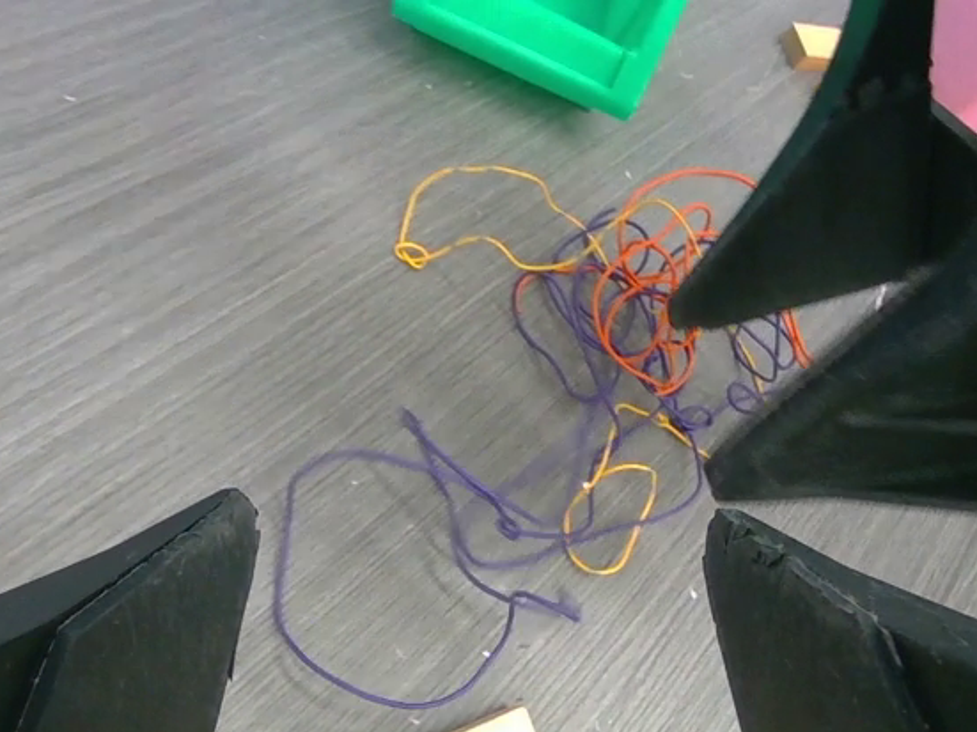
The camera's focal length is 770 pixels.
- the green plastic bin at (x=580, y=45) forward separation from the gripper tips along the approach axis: 11 in
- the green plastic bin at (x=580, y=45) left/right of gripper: Right
